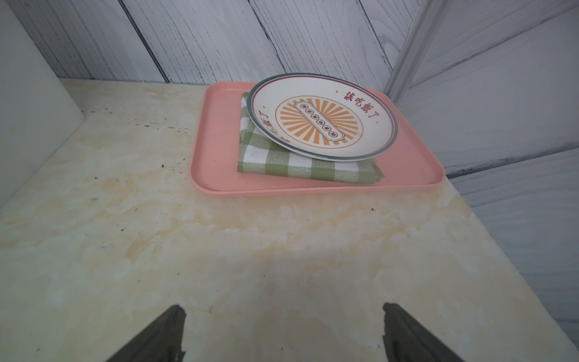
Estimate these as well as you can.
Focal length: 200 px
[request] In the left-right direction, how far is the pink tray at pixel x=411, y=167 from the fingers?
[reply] right by 0.156 m
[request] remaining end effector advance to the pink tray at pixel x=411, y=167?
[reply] 0.185 m
